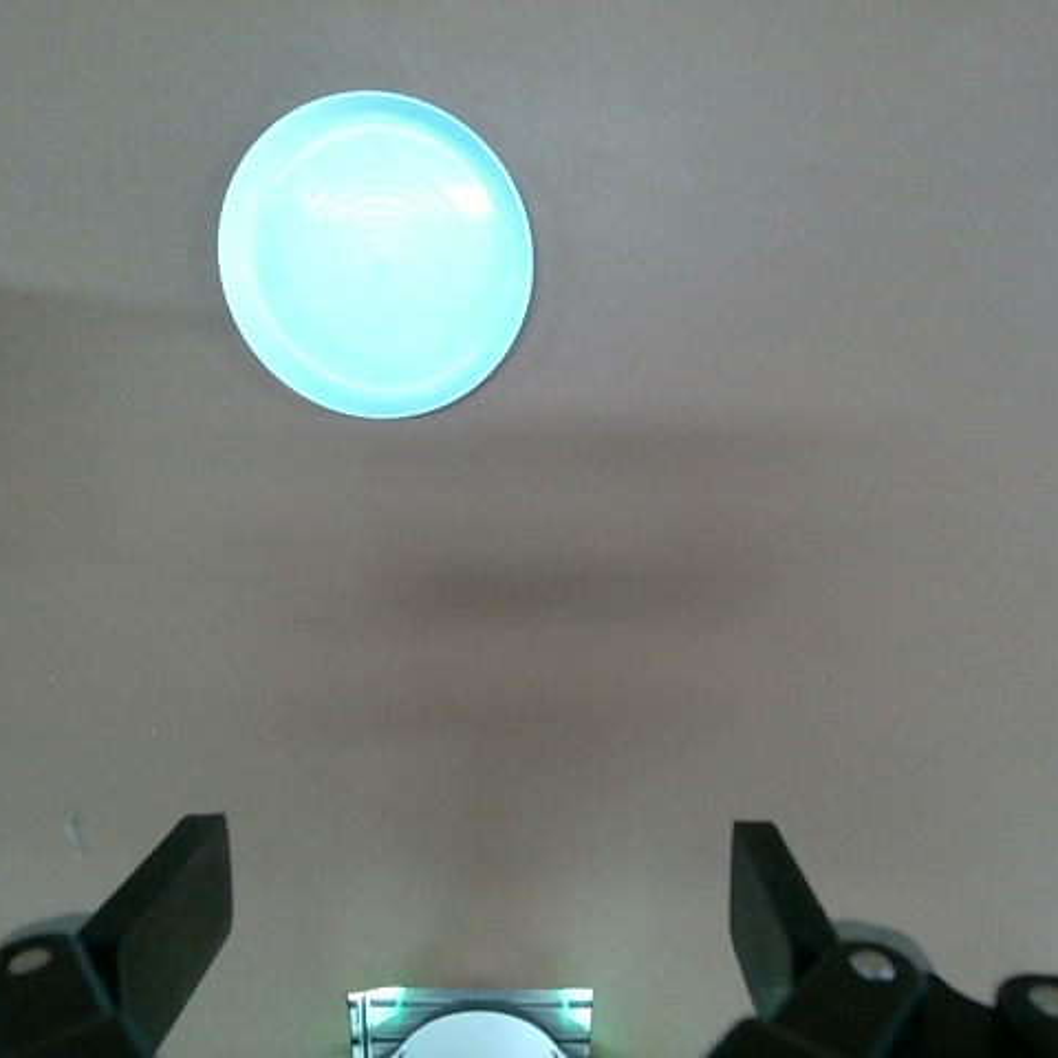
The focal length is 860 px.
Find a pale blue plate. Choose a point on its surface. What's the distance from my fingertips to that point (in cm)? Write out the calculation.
Where the fingertips would meet: at (489, 843), depth ≈ 16.4 cm
Pale blue plate: at (375, 256), depth ≈ 52.1 cm
Ahead = object depth - fingertip depth = 52.1 - 16.4 = 35.7 cm
Right of the fingertips ≈ -9.3 cm
Down from the fingertips ≈ -22.9 cm
Distance = sqrt(ahead^2 + right^2 + down^2) = sqrt(35.7^2 + (-9.3)^2 + (-22.9)^2) = 43.4 cm
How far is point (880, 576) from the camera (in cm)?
58.7
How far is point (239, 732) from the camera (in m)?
0.61
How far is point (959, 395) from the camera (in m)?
0.55
